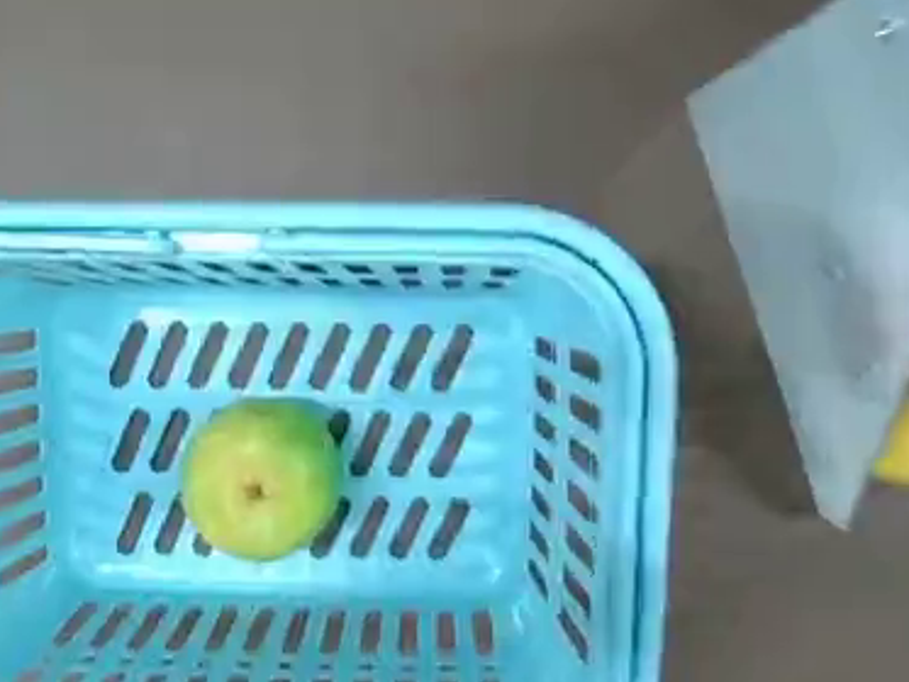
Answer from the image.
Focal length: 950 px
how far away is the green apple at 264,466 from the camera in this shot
Roughly 0.450 metres.
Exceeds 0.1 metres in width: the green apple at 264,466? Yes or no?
No.
